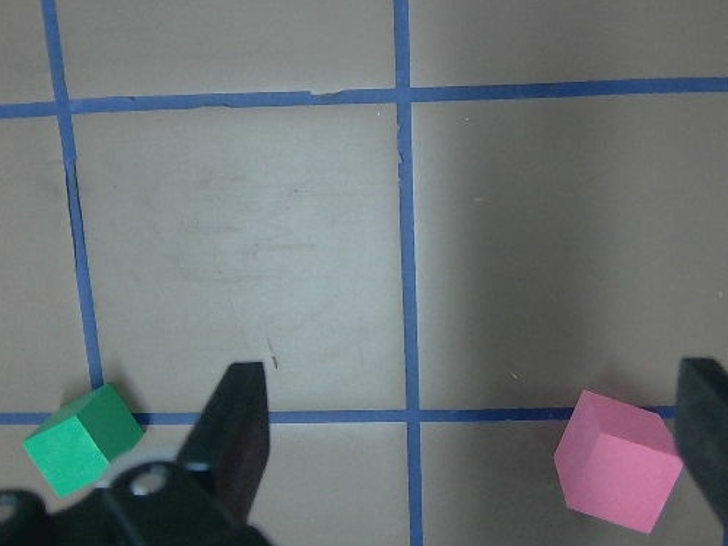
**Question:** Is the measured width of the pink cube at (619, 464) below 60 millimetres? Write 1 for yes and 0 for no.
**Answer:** 0

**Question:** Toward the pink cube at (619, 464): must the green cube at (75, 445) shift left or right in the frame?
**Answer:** Right

